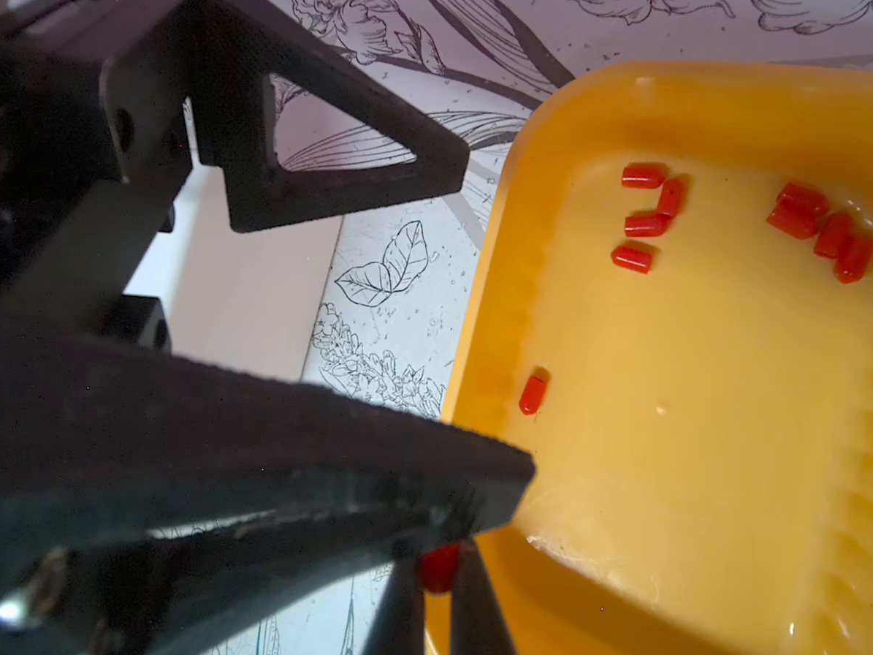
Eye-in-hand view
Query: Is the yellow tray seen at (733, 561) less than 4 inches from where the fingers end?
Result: No
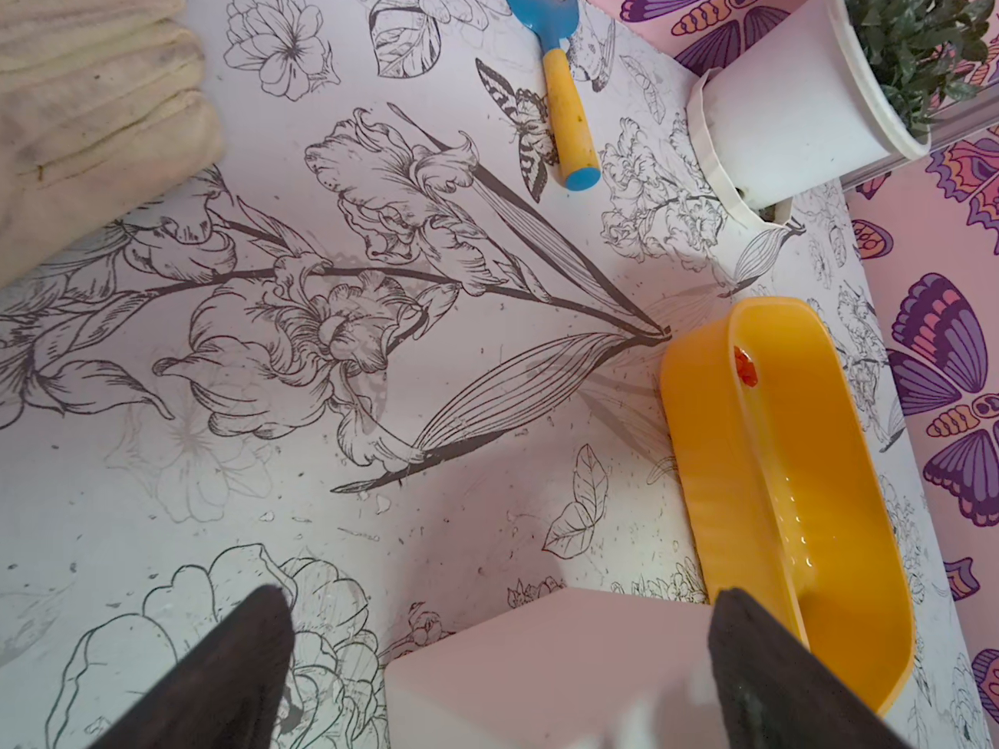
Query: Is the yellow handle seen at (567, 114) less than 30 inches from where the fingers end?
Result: Yes
